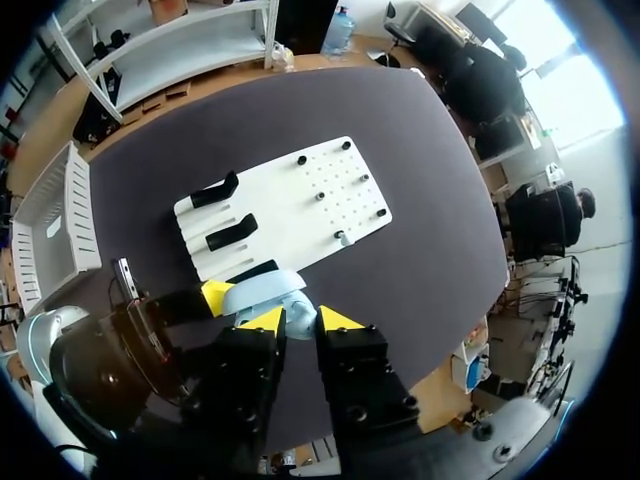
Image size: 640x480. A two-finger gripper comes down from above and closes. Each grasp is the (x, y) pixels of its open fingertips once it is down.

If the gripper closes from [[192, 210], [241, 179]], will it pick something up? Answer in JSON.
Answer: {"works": true}

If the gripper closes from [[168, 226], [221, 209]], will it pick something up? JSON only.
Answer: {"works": false, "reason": "slips"}

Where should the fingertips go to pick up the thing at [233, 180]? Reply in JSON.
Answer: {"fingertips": [[212, 183], [222, 208]]}

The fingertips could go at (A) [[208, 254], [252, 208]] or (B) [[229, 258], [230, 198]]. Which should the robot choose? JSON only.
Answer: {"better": "A", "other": "blocked"}

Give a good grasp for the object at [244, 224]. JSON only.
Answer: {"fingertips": [[208, 251], [259, 218]]}

